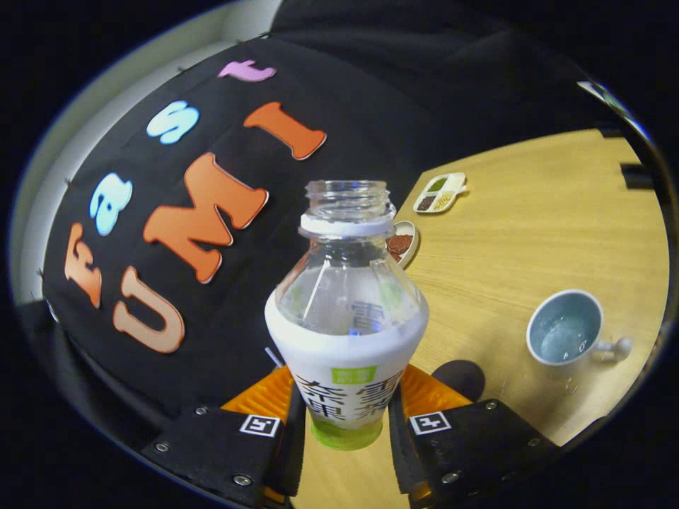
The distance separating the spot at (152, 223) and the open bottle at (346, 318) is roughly 78.0cm.
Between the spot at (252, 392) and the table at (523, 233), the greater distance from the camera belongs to the table at (523, 233).
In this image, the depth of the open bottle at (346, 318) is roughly 6.9cm.
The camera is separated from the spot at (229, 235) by 63.0cm.
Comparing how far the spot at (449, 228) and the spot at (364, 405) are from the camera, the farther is the spot at (449, 228).
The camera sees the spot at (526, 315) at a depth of 21.7cm.
